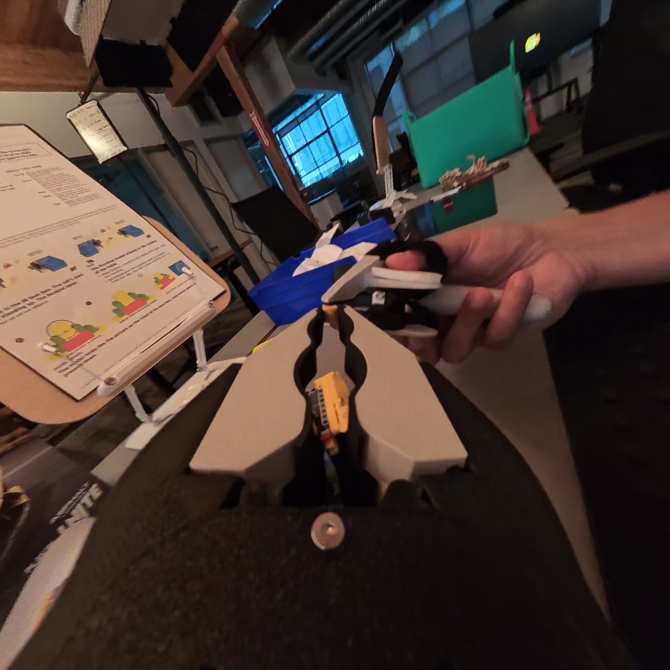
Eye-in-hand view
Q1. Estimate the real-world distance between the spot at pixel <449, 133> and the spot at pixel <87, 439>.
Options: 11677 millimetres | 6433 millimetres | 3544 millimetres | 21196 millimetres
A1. 3544 millimetres

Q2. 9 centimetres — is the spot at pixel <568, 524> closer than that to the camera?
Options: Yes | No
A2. No

